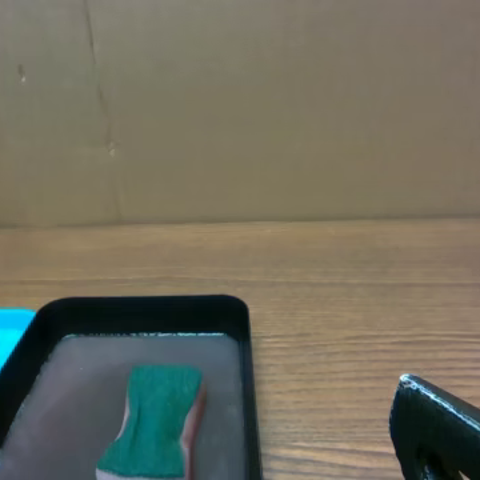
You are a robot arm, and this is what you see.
**Question:** In the gripper's frame of reference, is the sponge at (x=148, y=454) up or down from the jaws' axis, and how much, in m?
**Answer:** Down by 0.157 m.

**Question:** How far forward until the jaws are level with the sponge at (x=148, y=454), in m?
**Answer:** Approx. 0.112 m.

**Question:** Do I correct left or right to get aligned with the sponge at (x=148, y=454)?
**Answer:** Left.

